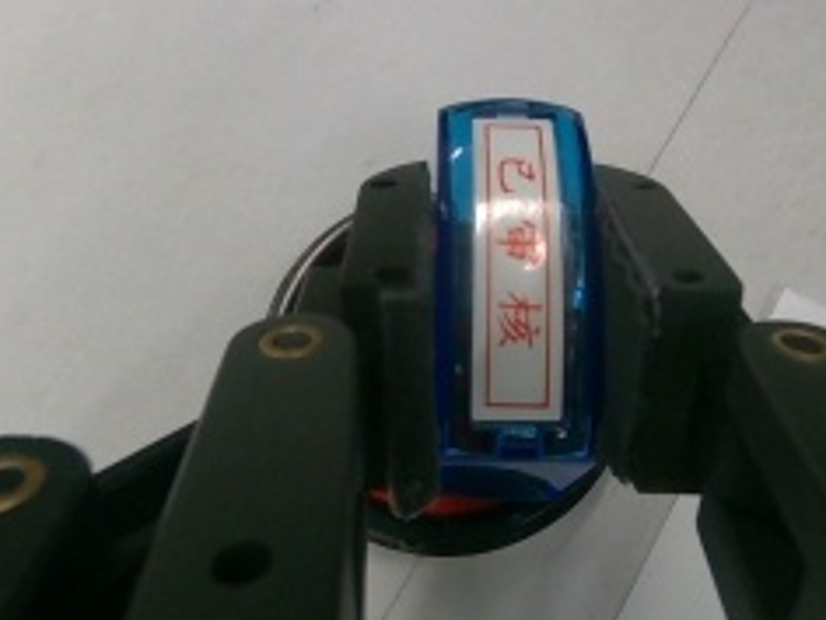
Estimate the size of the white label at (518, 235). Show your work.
Real size: about 4.3 cm
Edge pixels: (518, 120), (518, 418)
Size in pixels = 418 - 120 = 298 px
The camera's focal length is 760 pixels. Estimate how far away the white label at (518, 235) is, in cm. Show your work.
Depth = focal length * real size / size in pixels = 760 * 4.3 / 298 = 11.0 cm
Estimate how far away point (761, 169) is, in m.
0.166
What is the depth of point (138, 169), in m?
0.165
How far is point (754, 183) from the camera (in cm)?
16.5
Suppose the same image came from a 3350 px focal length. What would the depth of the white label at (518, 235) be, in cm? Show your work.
Depth = focal length * real size / size in pixels = 3350 * 4.3 / 298 = 48.3 cm
